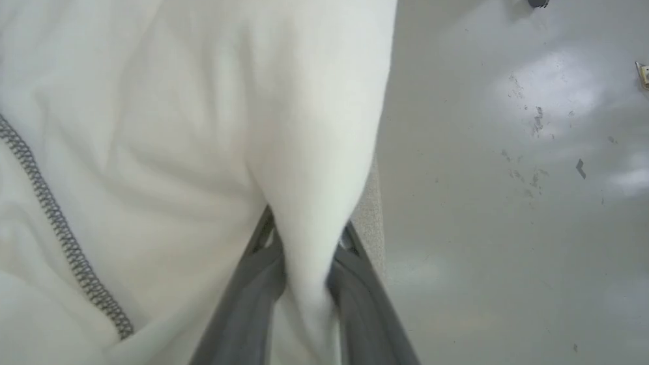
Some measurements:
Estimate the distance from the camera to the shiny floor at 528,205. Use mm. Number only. 848
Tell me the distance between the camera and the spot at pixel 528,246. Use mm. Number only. 817
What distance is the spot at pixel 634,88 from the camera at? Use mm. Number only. 1250
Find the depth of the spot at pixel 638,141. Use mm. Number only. 1174
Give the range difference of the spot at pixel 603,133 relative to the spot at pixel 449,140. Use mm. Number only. 300
